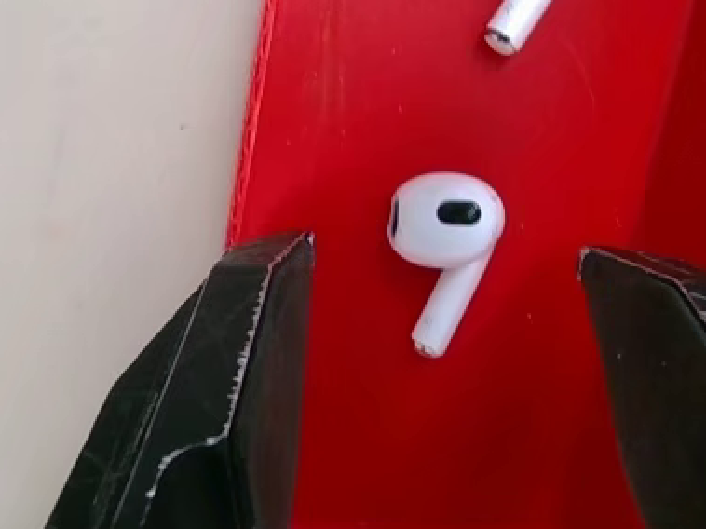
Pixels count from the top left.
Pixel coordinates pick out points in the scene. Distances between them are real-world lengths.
Distance of the point at (427,203) relative to the point at (461,349)?
=> 2.9 centimetres
Distance of the point at (252,177) relative to the point at (131,418)?
=> 5.7 centimetres
Distance of the point at (613,271) relative to the point at (317,73)?
=> 5.3 centimetres
Estimate the distance between the camera and the point at (461,349).
=> 12.6 centimetres
distance camera the point at (317,73)
=> 11.2 centimetres
Camera distance of the point at (168,397)?
=> 6.7 centimetres
Which one is deeper in the image, the point at (131,418) or the point at (252,177)?
=> the point at (252,177)
